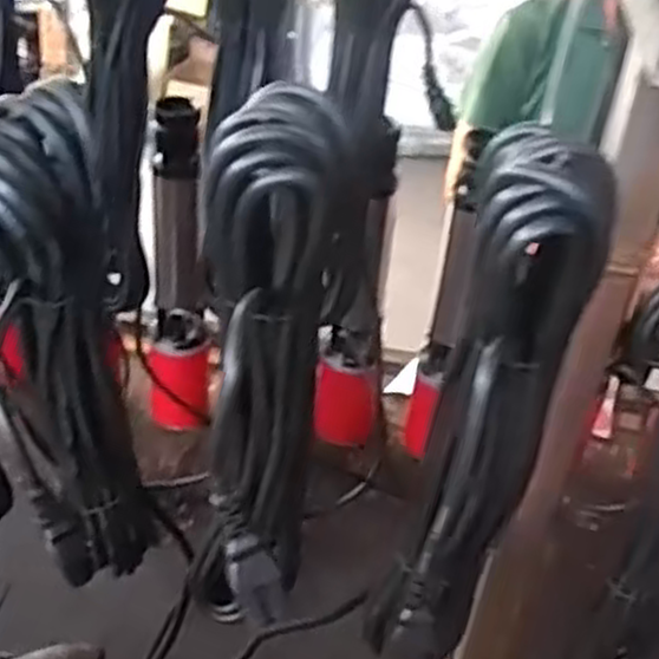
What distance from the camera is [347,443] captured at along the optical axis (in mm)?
1145

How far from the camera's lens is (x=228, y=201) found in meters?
0.384

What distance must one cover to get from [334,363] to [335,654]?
1.111 feet

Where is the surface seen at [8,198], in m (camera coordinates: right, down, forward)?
(-0.140, -0.057, 0.388)

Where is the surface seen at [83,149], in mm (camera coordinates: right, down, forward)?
(-114, -83, 415)

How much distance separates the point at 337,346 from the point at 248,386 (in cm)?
61.6

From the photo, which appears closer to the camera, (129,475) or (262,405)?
(262,405)

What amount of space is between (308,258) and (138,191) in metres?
0.451

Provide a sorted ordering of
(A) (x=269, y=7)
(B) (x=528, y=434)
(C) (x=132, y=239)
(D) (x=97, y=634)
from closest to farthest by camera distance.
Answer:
(B) (x=528, y=434)
(A) (x=269, y=7)
(C) (x=132, y=239)
(D) (x=97, y=634)

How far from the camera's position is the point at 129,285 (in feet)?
2.746

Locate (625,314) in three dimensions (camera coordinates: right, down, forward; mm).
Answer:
(192, -9, 606)

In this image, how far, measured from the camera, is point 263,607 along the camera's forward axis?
1.340ft

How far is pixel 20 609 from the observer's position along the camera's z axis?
38.18 inches

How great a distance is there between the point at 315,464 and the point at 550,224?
2.723 ft

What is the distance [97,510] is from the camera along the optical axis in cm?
56.6

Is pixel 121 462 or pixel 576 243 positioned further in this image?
pixel 121 462

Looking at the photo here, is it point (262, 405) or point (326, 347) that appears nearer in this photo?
point (262, 405)

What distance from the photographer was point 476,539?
50.0 cm

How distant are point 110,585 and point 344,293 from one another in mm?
461

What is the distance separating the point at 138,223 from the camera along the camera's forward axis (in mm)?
825

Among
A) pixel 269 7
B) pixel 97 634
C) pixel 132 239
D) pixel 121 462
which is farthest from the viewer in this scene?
pixel 97 634

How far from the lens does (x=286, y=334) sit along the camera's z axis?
437 millimetres

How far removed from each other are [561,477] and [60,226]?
17.67 inches
